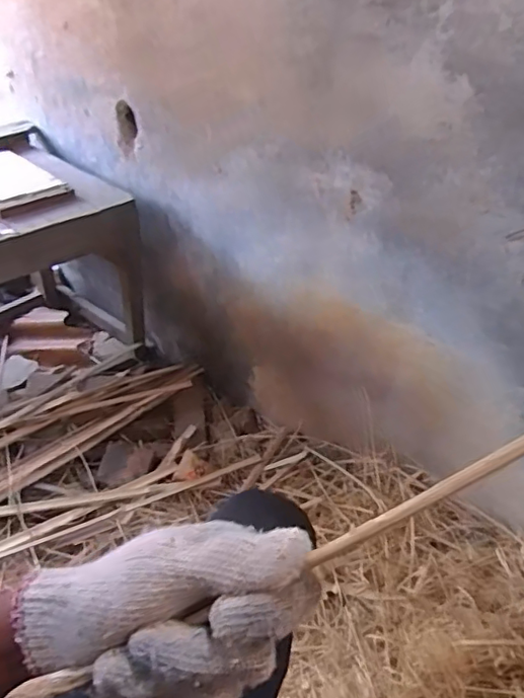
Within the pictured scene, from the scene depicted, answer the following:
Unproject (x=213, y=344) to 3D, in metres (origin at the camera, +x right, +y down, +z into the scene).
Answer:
(-0.110, -0.004, 1.314)

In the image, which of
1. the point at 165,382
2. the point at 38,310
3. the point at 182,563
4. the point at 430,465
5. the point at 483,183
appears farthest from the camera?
the point at 38,310

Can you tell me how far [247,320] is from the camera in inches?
47.01

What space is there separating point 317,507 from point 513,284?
50.6cm

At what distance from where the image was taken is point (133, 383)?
1.342 metres

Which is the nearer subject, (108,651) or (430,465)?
(108,651)

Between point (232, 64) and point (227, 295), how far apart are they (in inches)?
15.21

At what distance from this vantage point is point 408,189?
86.1 centimetres

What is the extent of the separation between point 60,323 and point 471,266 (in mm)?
1155

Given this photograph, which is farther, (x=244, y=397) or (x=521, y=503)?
(x=244, y=397)

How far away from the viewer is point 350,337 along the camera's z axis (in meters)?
1.062

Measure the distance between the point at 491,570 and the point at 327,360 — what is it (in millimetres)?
459

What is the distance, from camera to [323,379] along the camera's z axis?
1147 mm

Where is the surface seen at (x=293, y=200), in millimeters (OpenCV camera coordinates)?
(49, -237, 1003)

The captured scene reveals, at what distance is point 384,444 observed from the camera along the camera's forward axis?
109.1 centimetres

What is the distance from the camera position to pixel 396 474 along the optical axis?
108.4 centimetres

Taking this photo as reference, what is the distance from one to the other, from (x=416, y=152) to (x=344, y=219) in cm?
15.3

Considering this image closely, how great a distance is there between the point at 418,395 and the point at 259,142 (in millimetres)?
488

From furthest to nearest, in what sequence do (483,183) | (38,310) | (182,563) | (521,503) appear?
(38,310), (521,503), (483,183), (182,563)

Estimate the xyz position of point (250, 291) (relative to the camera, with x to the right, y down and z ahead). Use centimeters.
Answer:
(-2.3, -10.5, 114.1)

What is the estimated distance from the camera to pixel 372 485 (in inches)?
43.35

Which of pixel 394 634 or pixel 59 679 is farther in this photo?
pixel 394 634

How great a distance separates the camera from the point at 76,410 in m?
1.255
